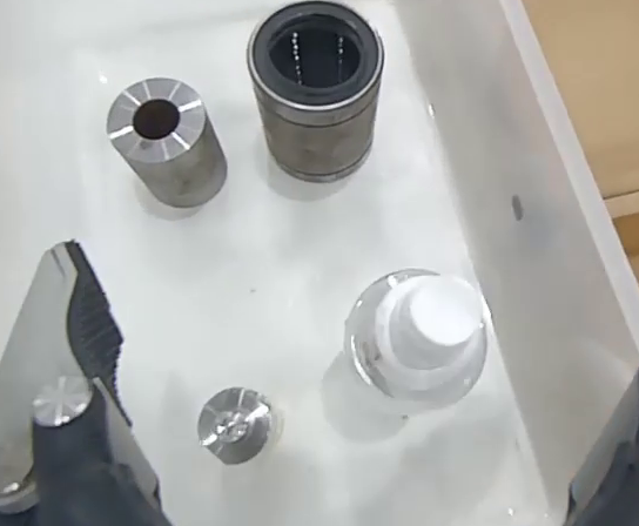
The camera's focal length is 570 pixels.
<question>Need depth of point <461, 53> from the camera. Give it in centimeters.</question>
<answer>23.3</answer>
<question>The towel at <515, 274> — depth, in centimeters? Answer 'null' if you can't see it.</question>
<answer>null</answer>
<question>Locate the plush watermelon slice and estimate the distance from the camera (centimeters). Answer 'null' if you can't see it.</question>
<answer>null</answer>
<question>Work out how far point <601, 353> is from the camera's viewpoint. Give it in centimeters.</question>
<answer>17.1</answer>
